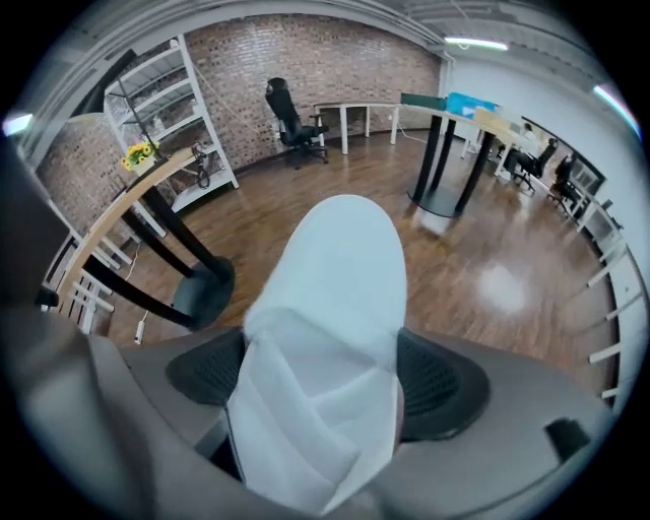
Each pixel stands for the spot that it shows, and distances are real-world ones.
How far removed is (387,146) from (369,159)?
0.880 m

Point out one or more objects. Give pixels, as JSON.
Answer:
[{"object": "slipper", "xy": [328, 326]}]

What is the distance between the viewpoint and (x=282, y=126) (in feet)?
5.129

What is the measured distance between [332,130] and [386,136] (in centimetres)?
133.0

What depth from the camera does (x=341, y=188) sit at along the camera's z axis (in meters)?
1.468

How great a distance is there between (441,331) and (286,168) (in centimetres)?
237.0

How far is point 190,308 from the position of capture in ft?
2.678

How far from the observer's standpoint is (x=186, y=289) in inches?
35.42

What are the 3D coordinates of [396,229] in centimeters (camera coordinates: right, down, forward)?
(54.4, -21.8, 107.7)

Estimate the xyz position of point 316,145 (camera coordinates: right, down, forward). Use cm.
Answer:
(-13.8, -198.3, 234.3)

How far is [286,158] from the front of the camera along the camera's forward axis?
216.3 cm

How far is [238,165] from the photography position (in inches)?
78.01

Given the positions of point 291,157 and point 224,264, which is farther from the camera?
point 291,157

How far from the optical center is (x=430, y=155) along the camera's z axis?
0.920m

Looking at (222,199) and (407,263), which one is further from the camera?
(222,199)

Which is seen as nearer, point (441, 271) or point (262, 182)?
point (441, 271)

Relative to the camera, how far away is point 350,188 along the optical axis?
1.453m

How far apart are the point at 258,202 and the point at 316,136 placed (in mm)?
1217
